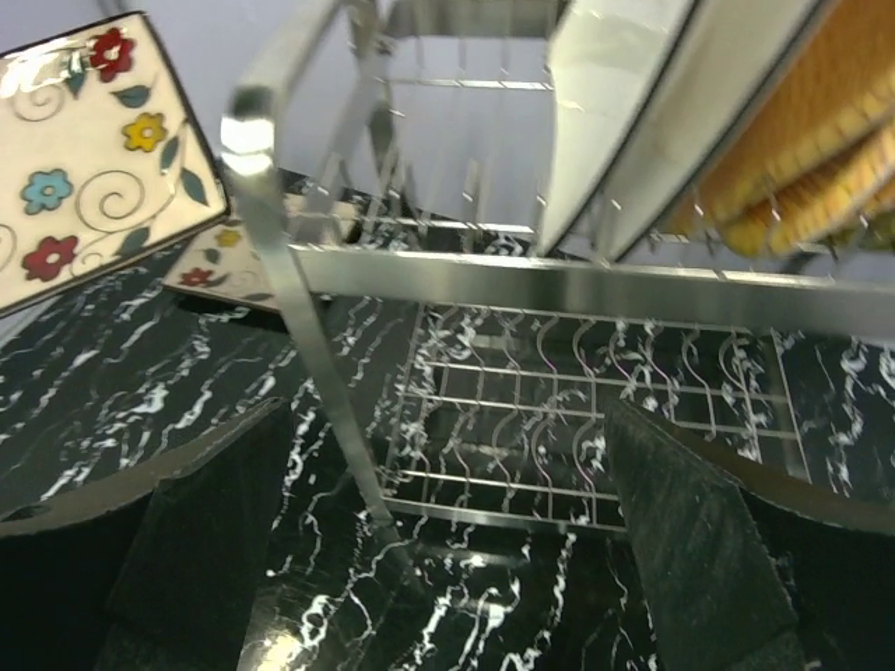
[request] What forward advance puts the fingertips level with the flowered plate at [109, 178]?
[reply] 265 millimeters.
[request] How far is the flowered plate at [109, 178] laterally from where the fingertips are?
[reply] Left by 248 millimeters.
